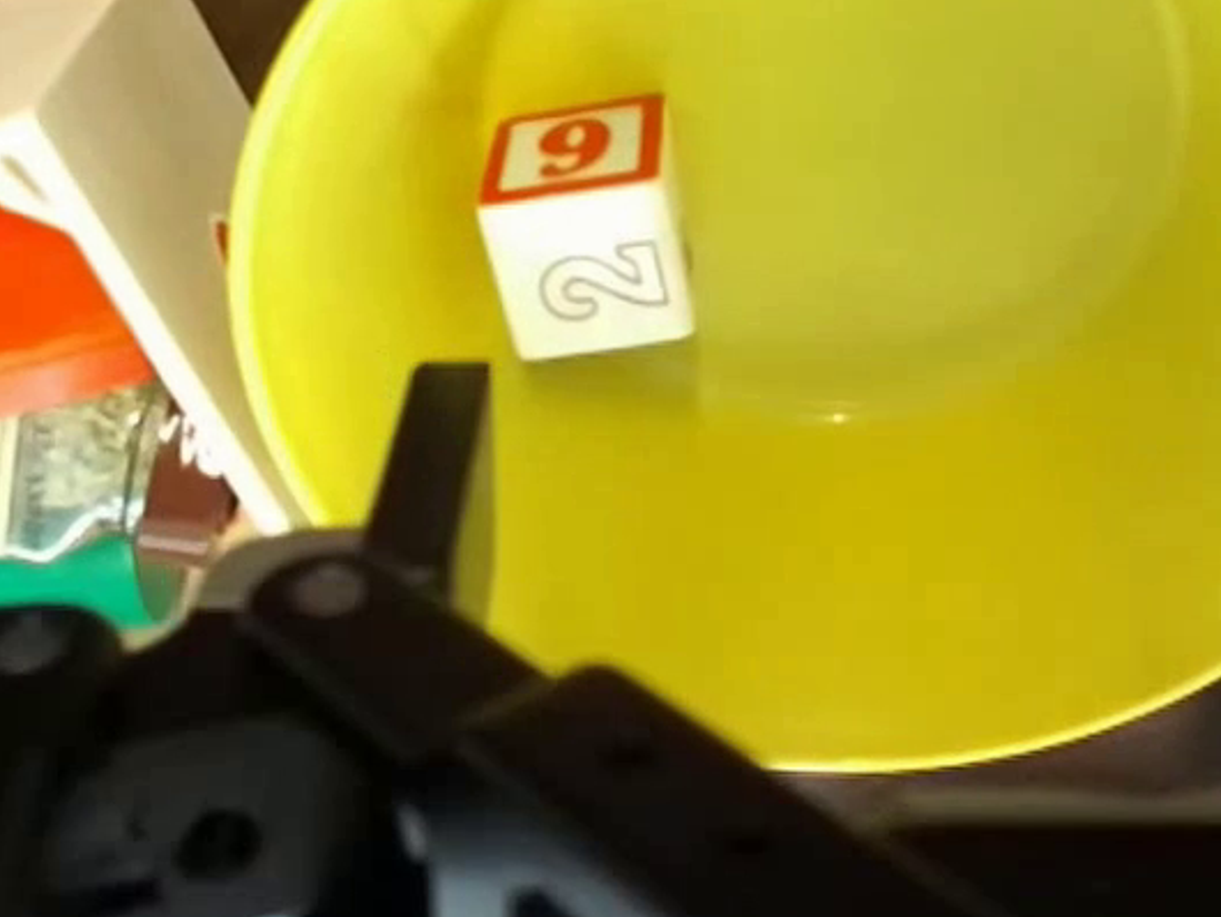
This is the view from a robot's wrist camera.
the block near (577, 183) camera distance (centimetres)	26.2
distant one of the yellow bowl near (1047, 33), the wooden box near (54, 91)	yellow bowl
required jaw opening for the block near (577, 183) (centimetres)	3.0
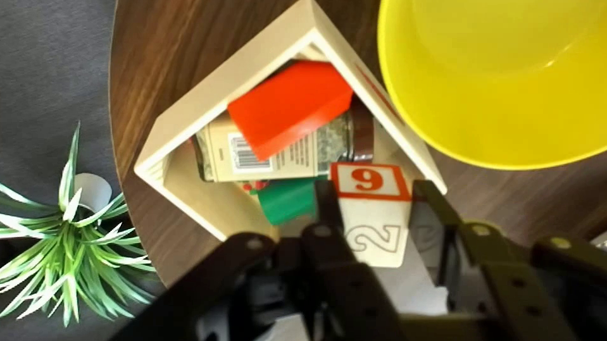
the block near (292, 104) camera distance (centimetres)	23.8
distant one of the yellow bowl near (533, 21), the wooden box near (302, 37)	yellow bowl
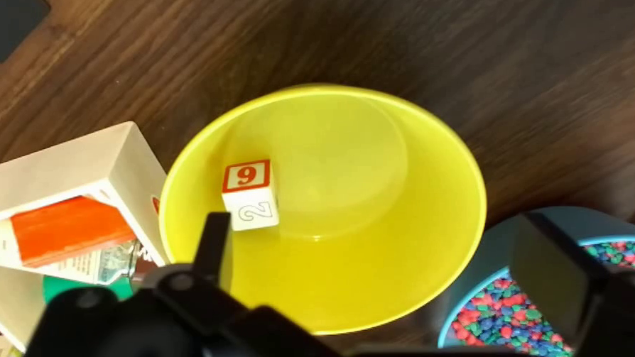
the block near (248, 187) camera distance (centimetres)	30.7
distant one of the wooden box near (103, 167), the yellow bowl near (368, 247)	yellow bowl
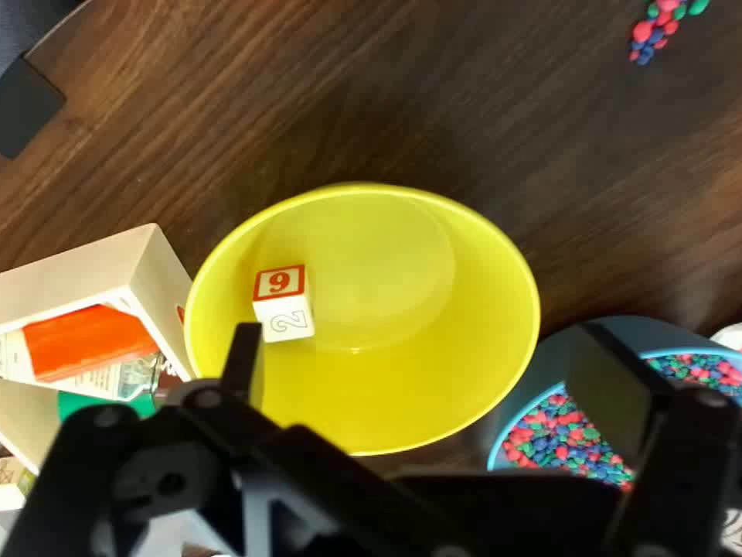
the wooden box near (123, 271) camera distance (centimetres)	28.4
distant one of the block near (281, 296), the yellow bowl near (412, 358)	yellow bowl
